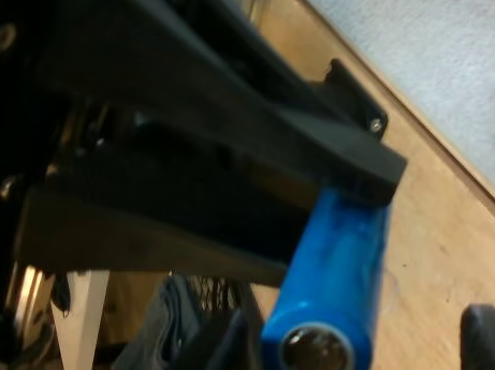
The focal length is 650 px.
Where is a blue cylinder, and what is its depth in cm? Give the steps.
Location: (318, 333)
Edges: (284, 282), (377, 311)
Span in pixels = sqrt((377 - 284)**2 + (311 - 282)**2) = 97 px
True span ~ 1.6 cm
Distance from the camera = focal length * true span / span in pixels = 650 * 1.6 / 97 = 10.7 cm
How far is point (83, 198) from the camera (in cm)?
14.0
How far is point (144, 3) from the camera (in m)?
0.125
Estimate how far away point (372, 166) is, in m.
0.138
